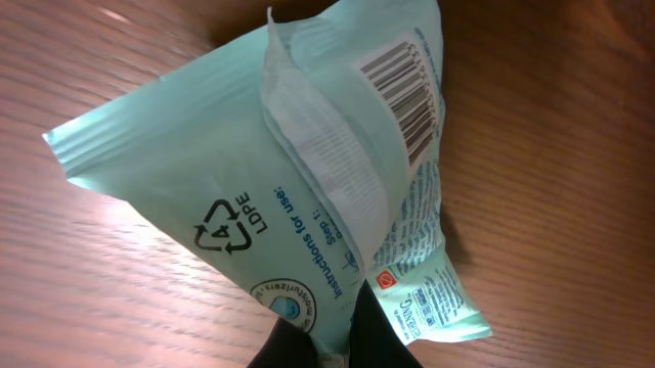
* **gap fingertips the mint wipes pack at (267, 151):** 4.7 cm
